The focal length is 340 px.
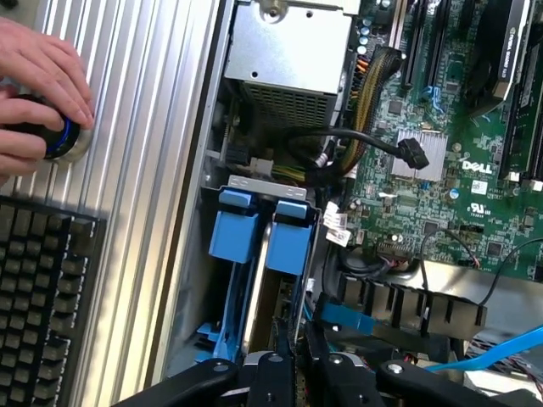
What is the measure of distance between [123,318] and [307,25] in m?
0.337

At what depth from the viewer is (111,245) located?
36.4 centimetres

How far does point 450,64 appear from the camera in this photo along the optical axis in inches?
12.32

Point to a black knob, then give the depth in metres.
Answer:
[38,136], 0.317 metres

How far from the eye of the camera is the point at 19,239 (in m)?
0.339

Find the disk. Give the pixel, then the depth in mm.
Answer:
(288, 255), 186 mm

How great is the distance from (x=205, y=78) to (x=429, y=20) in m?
0.254

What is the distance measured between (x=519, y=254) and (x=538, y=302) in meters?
0.051

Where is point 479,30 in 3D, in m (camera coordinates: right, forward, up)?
(0.182, 0.287, 0.154)

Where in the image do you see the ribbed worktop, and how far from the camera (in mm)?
(145, 127), 366 mm

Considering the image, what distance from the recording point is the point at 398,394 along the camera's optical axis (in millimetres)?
97

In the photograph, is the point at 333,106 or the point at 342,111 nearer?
the point at 333,106

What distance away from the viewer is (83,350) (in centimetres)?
36.2

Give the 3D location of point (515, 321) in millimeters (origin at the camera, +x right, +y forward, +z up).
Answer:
(230, 310, -108)

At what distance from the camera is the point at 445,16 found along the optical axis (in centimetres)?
30.6

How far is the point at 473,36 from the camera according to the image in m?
0.311

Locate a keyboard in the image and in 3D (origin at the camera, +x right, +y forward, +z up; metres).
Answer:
(42, 297), at (-0.227, 0.329, -0.090)

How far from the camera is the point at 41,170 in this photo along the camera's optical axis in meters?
0.375

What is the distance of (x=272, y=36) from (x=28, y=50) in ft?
0.862

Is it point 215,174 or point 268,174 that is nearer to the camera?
point 215,174

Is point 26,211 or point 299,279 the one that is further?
point 26,211
